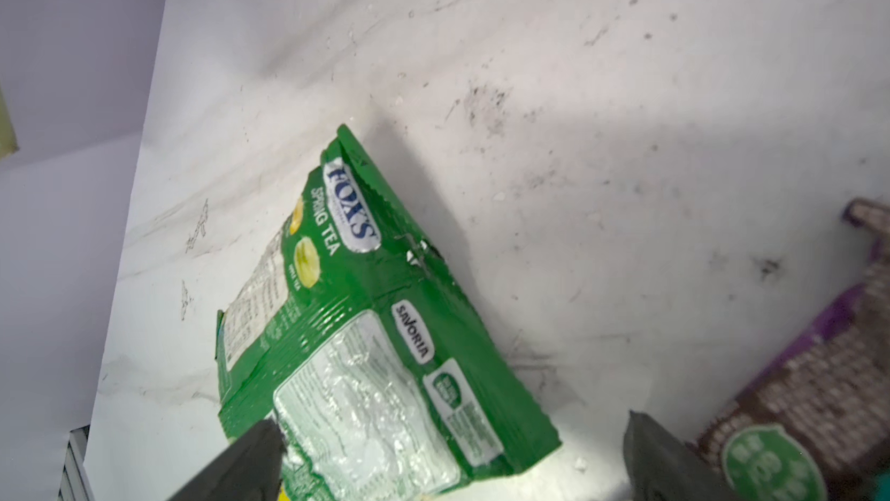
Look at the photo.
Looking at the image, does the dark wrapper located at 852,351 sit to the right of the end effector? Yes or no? Yes
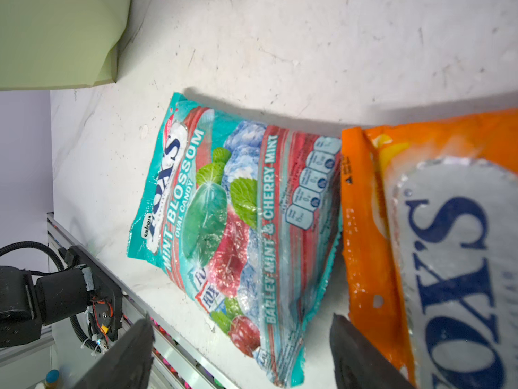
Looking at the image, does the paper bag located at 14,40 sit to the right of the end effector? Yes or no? No
